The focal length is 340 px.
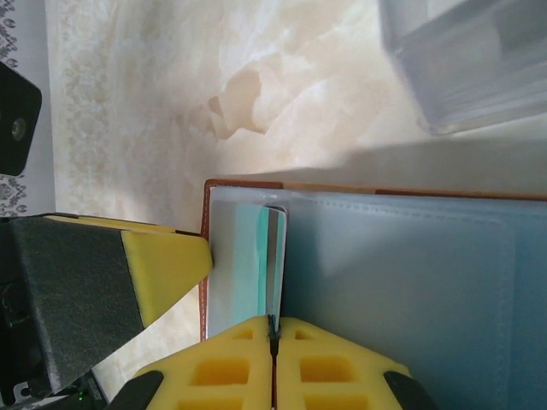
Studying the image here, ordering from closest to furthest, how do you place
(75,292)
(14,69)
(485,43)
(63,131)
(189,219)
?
(485,43) < (75,292) < (189,219) < (63,131) < (14,69)

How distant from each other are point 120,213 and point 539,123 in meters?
0.28

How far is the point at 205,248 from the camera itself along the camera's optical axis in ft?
0.47

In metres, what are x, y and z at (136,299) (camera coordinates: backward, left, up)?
(-0.116, 0.048, -0.031)

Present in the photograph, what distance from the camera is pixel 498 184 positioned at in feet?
0.23

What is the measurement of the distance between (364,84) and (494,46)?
3.2 cm

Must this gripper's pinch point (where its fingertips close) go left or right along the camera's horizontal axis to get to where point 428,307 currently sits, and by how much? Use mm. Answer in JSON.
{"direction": "right", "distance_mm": 35}

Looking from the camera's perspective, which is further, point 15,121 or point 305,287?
point 15,121

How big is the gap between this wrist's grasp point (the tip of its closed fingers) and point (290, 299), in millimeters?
25

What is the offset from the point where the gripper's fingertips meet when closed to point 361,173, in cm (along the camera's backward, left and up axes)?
(-0.4, -2.5, 4.5)

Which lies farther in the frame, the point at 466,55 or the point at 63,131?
the point at 63,131

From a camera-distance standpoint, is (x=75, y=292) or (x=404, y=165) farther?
(x=75, y=292)

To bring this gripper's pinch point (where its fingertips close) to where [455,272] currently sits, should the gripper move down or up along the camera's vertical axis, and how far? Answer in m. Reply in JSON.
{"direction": "up", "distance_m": 0.021}

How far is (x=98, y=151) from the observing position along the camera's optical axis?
1.045ft

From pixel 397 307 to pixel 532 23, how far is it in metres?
0.07

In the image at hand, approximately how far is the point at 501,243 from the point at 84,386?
0.45 metres

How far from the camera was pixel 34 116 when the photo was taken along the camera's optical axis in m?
0.15

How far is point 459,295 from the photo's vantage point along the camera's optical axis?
7.2cm

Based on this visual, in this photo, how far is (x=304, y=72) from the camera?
4.40 inches

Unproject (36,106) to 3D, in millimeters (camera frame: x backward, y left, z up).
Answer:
(-152, 109, 47)

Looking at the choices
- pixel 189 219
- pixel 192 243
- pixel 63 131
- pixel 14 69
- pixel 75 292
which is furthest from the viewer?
pixel 14 69

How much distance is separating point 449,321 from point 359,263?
2.8 cm

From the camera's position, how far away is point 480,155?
7.4 centimetres

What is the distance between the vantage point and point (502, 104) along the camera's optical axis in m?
0.07

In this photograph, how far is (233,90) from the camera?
0.14 meters

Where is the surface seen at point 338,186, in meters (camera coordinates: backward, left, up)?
(-0.104, -0.020, 0.007)
